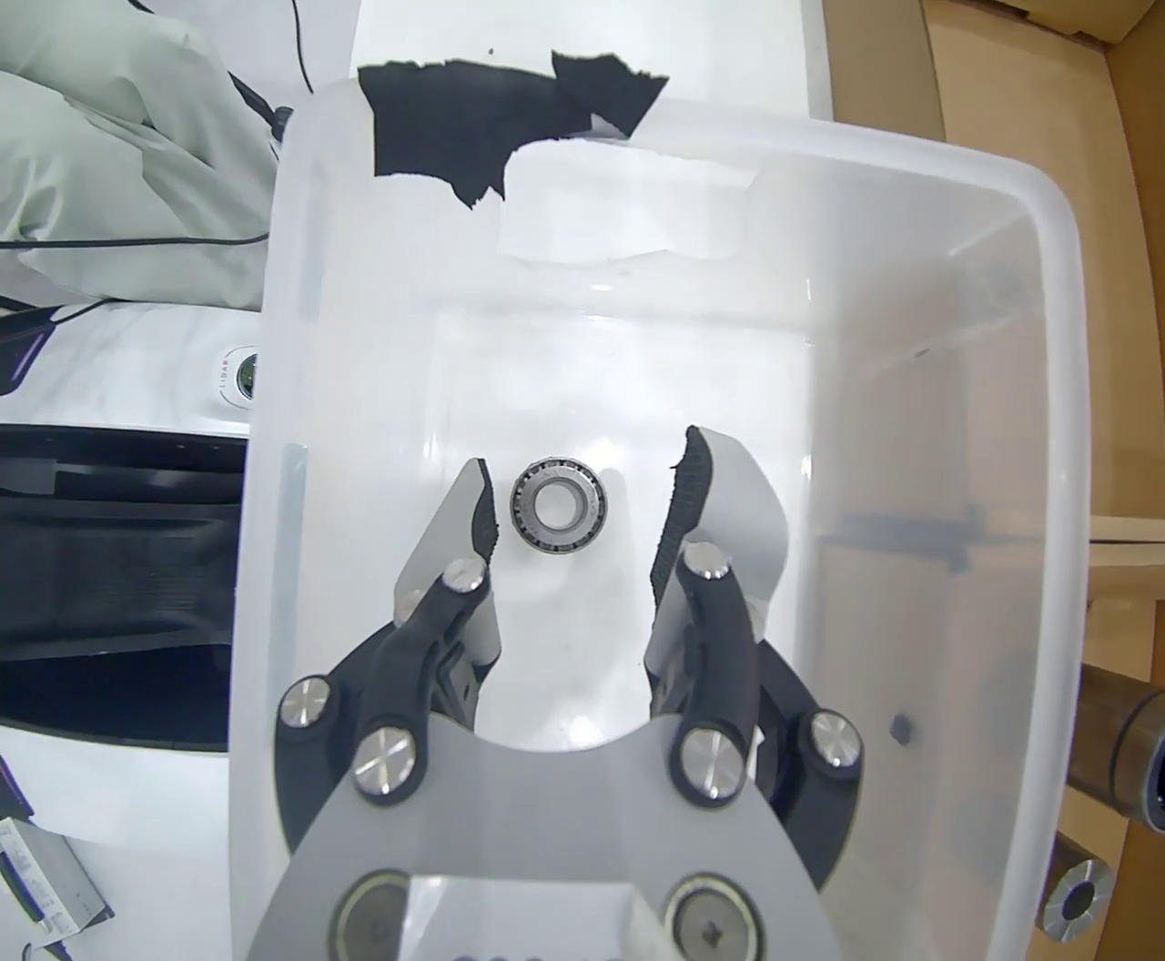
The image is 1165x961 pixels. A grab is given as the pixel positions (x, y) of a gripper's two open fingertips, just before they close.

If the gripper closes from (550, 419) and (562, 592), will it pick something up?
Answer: Yes

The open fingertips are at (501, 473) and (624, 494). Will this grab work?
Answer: Yes

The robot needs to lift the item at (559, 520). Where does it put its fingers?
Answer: [[492, 503], [624, 509]]

